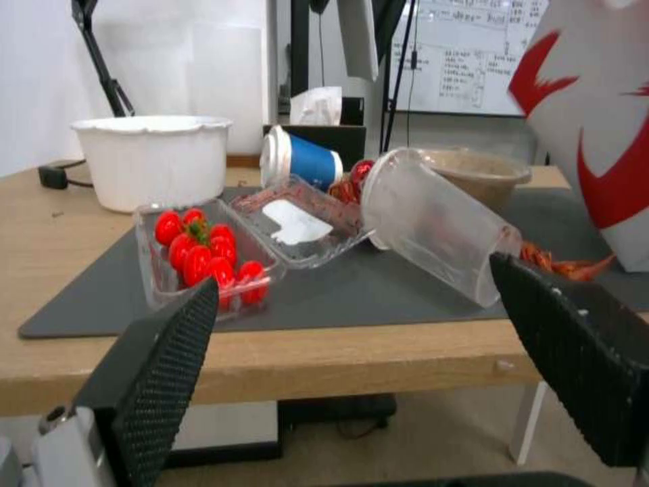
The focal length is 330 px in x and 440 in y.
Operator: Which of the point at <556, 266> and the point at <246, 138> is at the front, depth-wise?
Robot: the point at <556, 266>
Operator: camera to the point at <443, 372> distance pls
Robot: 225 millimeters
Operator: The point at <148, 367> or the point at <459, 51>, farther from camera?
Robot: the point at <459, 51>
